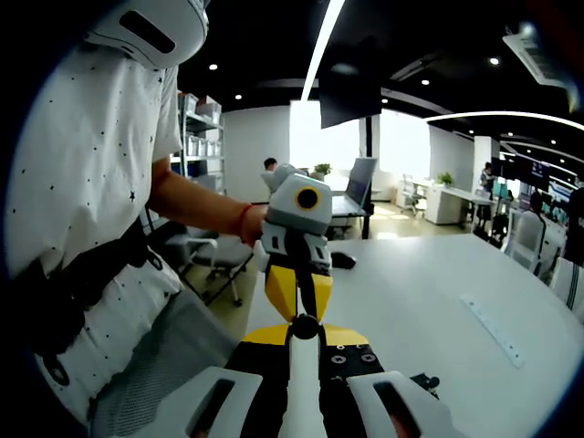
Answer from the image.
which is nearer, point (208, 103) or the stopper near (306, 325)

The stopper near (306, 325)

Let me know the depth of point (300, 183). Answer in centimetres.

Around 22.2 centimetres

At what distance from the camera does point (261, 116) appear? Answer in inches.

Around 143.1 inches

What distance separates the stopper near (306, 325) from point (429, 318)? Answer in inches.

Around 16.4 inches

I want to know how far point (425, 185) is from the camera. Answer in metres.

Around 3.520 metres

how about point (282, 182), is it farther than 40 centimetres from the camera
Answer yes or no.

No

